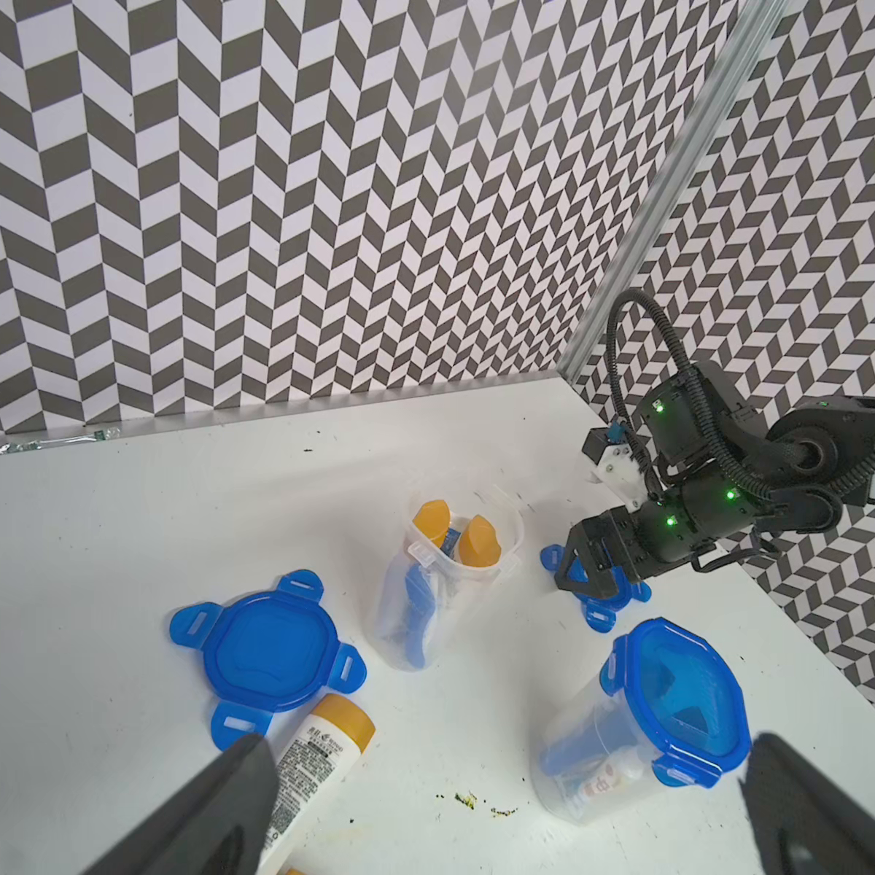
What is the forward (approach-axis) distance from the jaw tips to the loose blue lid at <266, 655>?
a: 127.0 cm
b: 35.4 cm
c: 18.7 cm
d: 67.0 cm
c: 18.7 cm

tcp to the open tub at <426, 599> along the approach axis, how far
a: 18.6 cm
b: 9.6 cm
a: 18.6 cm

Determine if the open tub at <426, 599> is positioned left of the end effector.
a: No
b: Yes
b: Yes

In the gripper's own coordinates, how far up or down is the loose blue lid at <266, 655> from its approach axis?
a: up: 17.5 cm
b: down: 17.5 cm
b: down: 17.5 cm

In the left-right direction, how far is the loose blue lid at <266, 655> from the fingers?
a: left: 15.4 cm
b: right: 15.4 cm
a: left: 15.4 cm

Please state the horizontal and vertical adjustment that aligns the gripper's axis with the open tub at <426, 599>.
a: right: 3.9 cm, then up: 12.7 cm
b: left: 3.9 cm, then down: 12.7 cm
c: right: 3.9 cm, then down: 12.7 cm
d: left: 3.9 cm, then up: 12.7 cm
b: left: 3.9 cm, then down: 12.7 cm

